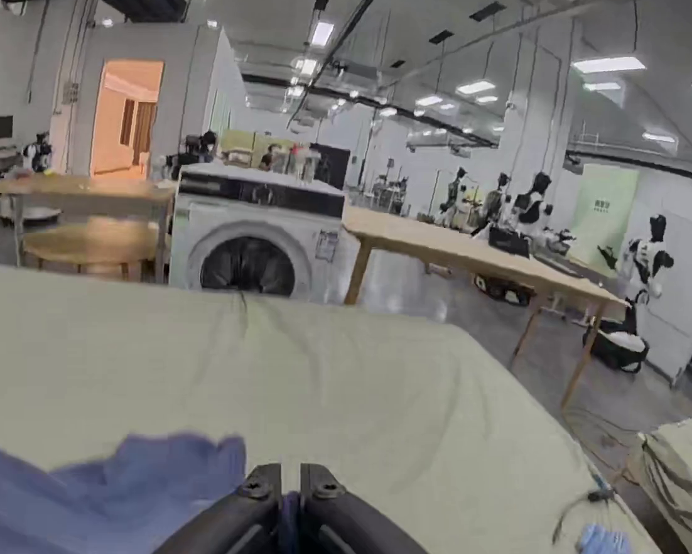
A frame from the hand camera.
Q: what depth is the spot at (257, 146) at
In m, please. Round it. Just the number.
A: 6.7
Q: what depth is the spot at (372, 42) at
In m, please. Round it. Just the number.
A: 7.7
Q: what depth is the spot at (95, 152) at
In m, please. Round it. Just the number.
A: 5.2
Q: what depth is the spot at (274, 120) at
In m, please. Round it. Just the number.
A: 7.2
Q: what depth is the spot at (507, 185) at
In m, please. Round it. Just the number.
A: 5.0
